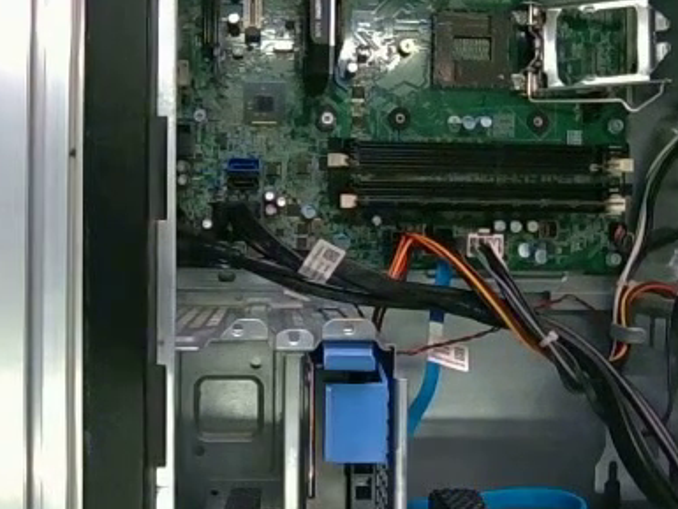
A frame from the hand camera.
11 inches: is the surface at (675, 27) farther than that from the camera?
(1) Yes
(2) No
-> (1) Yes
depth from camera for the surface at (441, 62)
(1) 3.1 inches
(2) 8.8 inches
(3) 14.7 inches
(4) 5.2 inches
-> (3) 14.7 inches
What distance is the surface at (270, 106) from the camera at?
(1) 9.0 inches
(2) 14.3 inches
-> (2) 14.3 inches
